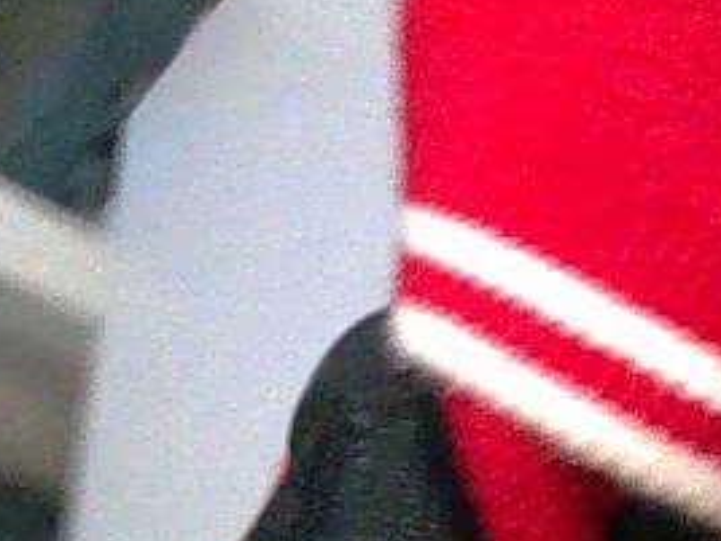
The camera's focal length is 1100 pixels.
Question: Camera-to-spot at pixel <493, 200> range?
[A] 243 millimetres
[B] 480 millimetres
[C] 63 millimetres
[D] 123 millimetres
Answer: [C]

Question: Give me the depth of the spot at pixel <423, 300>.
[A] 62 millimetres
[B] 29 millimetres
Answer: [A]

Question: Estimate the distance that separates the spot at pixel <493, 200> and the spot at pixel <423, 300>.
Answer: 7 millimetres

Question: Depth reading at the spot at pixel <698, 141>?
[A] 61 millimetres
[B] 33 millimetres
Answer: [A]

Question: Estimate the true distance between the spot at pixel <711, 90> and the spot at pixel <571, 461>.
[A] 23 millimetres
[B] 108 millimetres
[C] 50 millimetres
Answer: [A]

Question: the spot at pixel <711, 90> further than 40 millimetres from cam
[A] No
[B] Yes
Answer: [B]

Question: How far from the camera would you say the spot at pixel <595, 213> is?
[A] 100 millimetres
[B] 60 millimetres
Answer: [B]

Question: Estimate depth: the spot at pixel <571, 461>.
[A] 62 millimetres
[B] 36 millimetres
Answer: [A]

